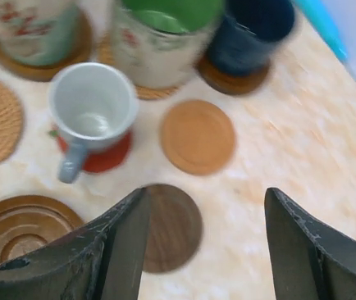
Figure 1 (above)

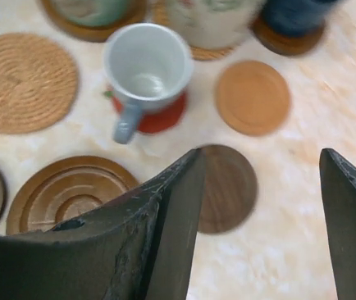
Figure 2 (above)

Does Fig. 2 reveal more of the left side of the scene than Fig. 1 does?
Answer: Yes.
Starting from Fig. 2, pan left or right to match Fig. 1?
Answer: Right.
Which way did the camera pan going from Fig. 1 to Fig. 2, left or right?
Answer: Left.
